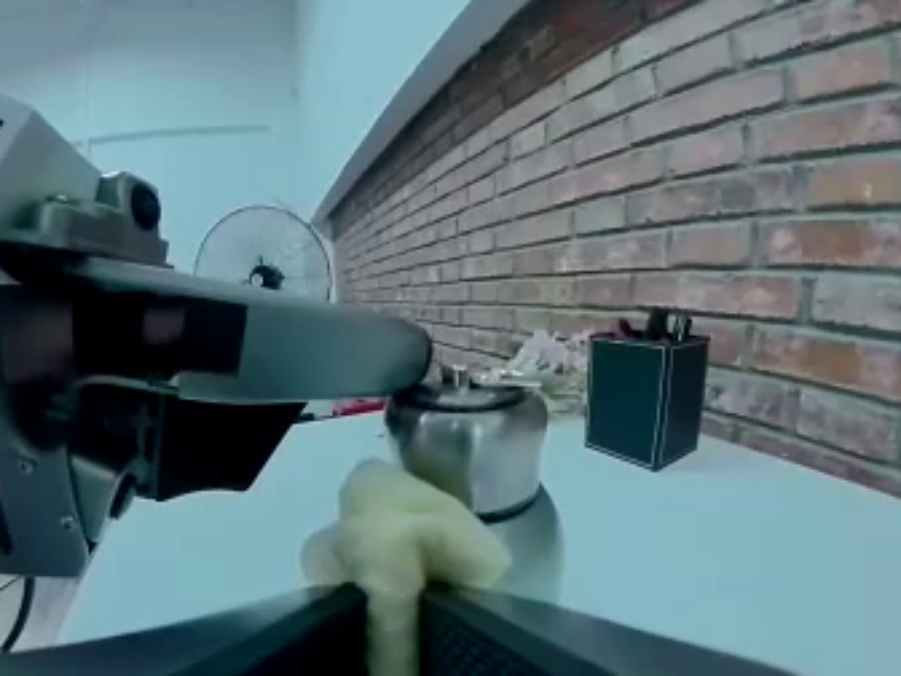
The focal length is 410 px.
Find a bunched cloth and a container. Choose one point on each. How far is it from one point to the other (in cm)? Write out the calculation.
Bunched cloth: pixel (400, 532), depth ≈ 10.1 cm
Container: pixel (478, 460), depth ≈ 11.9 cm
Offset across the image ≈ 2.8 cm
Depth offset = 11.9 − 10.1 = 1.8 cm
Straight-line distance = √(offset across the image² + depth offset²) = √(2.8² + 1.8²) = 3.3 cm
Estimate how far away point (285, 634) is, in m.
0.077
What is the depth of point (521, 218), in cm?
79.6
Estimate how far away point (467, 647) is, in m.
0.082
